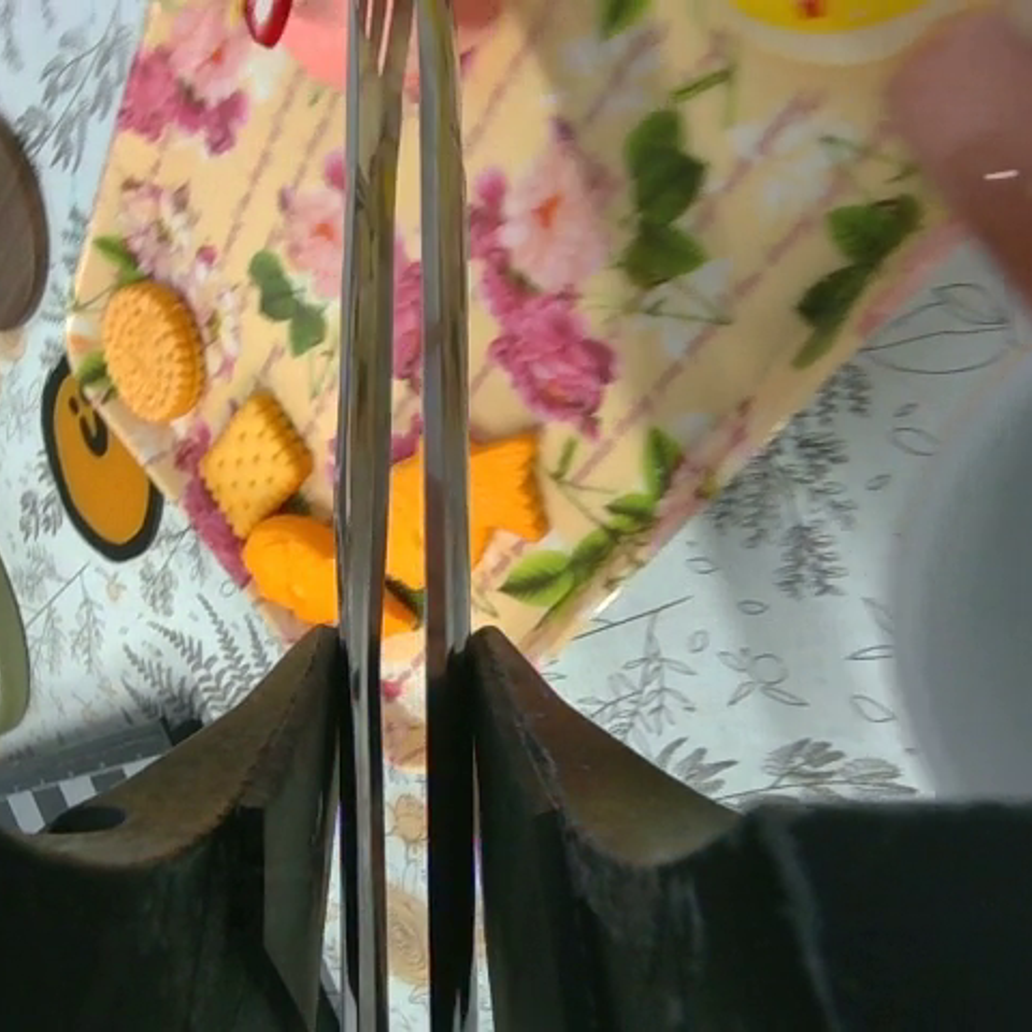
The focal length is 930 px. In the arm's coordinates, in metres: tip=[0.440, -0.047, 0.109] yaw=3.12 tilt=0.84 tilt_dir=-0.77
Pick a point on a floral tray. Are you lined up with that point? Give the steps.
Floral tray: pixel (708, 220)
Where the gripper would land, going straight down: (662, 498)
Error right in the picture ~ 0.004 m
Error up in the picture ~ 0.061 m
Picture right, in the arm's axes = (cos(yaw), sin(yaw)) = (cos(3.12), sin(3.12)) = (-1.000, 0.022)
Picture up, in the arm's axes = (-sin(yaw), cos(yaw)) = (-0.022, -1.000)
Move = error right * picture right + error up * picture up = 0.004 * (-1.000, 0.022) + 0.061 * (-0.022, -1.000) = (-0.005, -0.061) m
New position = tip + move = (0.440, -0.047) + (-0.005, -0.061) = (0.435, -0.108) m
Length of the move = sqrt((-0.005)**2 + (-0.061)**2) = 0.061 m
Lined up (within 0.02 m)? 0.061 >= 0.02, so no
